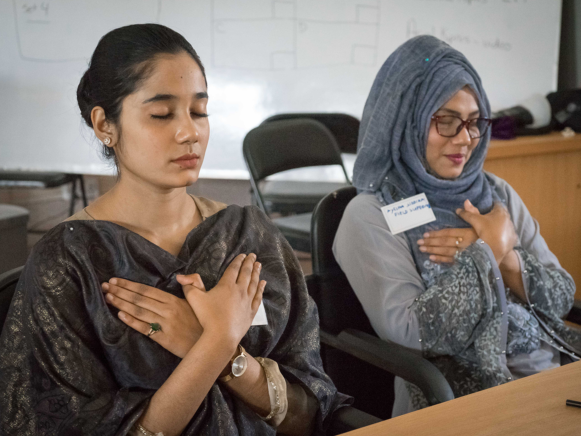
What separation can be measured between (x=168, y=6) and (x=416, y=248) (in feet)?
7.21

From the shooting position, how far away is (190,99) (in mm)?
981

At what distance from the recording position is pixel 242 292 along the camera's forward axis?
39.2 inches

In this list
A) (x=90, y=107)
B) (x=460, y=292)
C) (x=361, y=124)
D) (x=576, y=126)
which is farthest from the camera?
(x=576, y=126)

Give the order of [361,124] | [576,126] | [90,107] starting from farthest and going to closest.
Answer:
[576,126] > [361,124] > [90,107]

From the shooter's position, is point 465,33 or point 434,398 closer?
point 434,398

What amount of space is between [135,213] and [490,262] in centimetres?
87

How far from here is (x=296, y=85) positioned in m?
3.17

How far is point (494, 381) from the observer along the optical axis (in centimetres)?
130

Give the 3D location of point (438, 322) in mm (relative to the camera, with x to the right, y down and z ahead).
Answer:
(352, 248, 1312)

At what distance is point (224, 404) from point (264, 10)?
2547mm

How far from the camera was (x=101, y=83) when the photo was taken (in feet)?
3.19

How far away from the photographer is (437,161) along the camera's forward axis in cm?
150

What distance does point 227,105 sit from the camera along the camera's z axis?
10.4 ft

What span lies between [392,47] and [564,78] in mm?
1100

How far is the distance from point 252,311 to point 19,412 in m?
0.40

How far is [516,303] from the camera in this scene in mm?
1490

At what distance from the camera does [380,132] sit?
4.82 feet

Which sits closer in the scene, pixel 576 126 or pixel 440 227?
pixel 440 227

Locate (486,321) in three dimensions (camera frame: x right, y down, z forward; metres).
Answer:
(0.49, 0.26, 1.37)

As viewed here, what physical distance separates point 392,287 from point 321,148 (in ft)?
3.76

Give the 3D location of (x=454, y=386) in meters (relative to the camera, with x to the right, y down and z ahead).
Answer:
(0.41, 0.42, 1.36)

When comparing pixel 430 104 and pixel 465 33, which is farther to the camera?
pixel 465 33
